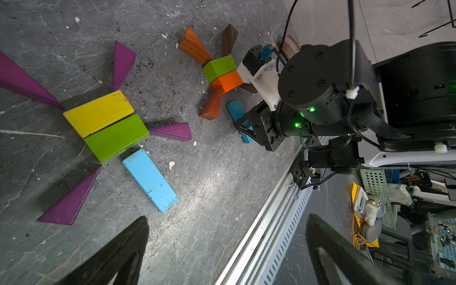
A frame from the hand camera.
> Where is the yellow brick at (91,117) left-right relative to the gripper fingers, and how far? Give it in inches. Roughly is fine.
6 in left.
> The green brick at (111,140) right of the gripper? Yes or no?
No.
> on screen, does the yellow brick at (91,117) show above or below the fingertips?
Above.
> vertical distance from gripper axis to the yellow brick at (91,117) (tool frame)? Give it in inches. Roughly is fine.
1 in up.
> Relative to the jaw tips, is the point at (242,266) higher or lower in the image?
Lower.
